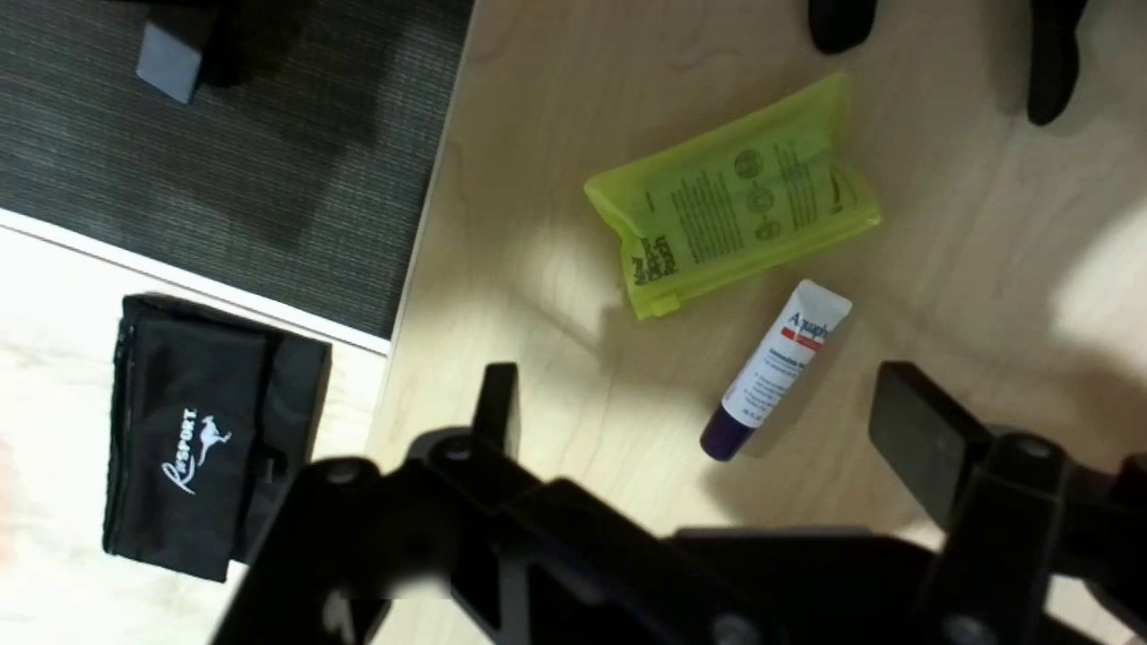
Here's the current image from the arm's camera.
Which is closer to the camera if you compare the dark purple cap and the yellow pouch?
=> The yellow pouch is closer to the camera.
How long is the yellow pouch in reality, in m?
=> Approximately 0.083 m.
